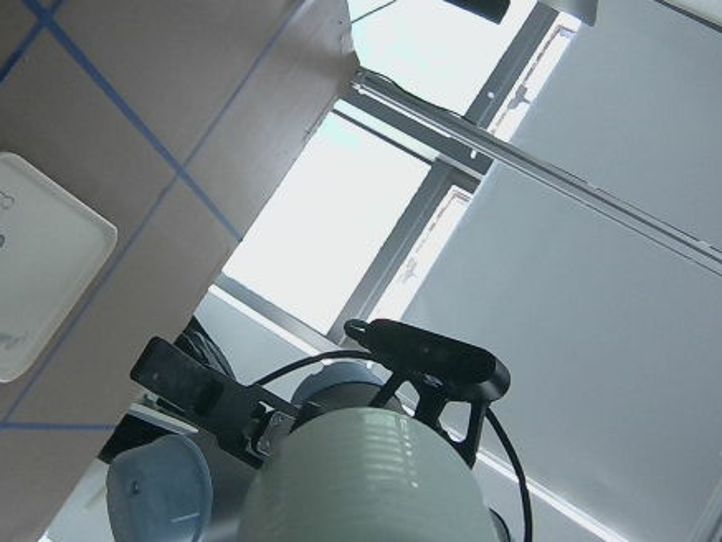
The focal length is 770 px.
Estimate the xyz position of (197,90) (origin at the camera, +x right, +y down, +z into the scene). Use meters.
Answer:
(-0.203, -0.225, 0.931)

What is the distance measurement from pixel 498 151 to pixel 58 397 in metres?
0.843

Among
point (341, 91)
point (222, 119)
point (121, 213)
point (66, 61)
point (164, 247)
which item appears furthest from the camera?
point (341, 91)

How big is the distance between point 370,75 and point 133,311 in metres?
0.637

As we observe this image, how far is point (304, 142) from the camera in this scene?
1.404 m

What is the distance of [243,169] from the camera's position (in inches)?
47.37

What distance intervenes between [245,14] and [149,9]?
7.85 inches

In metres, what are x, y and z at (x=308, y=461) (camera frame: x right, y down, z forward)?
(-0.011, 0.040, 0.164)

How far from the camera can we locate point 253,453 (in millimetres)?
365

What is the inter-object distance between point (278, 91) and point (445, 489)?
41.87 inches

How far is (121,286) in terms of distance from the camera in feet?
3.427

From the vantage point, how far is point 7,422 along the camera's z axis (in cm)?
96.4

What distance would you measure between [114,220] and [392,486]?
33.15 inches

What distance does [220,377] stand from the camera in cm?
36.0

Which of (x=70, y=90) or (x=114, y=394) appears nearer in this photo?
(x=70, y=90)

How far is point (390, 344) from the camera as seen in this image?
449mm

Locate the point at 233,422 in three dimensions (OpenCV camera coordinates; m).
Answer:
(-0.059, 0.070, 0.359)

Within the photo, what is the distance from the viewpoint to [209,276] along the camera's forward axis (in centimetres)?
133.8

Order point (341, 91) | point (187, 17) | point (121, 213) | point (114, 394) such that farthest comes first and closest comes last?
point (341, 91) → point (114, 394) → point (121, 213) → point (187, 17)

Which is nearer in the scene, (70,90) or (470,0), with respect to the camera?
(70,90)

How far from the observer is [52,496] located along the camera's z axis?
1241mm

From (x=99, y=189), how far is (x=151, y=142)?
0.293ft

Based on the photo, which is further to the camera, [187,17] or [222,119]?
[222,119]
